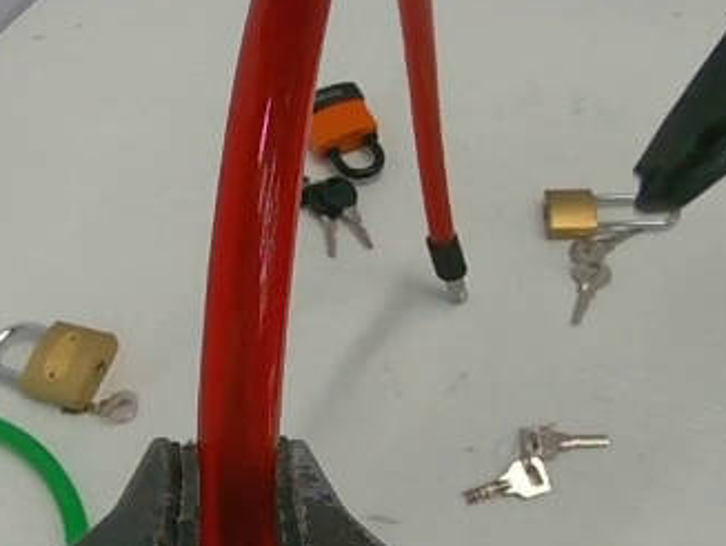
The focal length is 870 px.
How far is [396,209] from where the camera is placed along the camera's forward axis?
54.2cm

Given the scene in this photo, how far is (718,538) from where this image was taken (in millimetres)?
407

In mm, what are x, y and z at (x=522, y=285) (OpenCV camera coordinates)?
(87, 8, 502)

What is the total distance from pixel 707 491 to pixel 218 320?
0.360 metres

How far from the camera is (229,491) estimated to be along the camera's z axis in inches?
4.84

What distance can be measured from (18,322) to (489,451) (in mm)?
281

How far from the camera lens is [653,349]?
18.57 inches

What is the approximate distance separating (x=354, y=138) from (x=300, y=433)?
204 mm

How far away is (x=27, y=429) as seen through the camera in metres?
0.457

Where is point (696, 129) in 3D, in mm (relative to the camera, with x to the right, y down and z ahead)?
(43, -18, 123)

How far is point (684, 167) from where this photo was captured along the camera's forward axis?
123 millimetres

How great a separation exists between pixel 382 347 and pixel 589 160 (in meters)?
0.182

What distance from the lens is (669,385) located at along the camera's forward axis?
0.458m

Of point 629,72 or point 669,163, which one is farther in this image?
point 629,72

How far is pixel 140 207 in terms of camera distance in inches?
21.90

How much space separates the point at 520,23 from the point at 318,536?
0.594 m

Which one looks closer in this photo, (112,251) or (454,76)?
(112,251)

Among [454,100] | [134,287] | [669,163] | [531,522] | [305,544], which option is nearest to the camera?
[305,544]

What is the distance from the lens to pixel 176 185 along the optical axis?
1.861ft

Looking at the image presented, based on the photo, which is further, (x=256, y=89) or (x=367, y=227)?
(x=367, y=227)

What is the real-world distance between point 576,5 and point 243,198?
577 millimetres

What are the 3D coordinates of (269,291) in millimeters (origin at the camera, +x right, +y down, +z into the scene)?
(-14, 3, 125)

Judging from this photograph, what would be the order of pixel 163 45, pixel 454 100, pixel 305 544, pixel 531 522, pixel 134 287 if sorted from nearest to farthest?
pixel 305 544
pixel 531 522
pixel 134 287
pixel 454 100
pixel 163 45
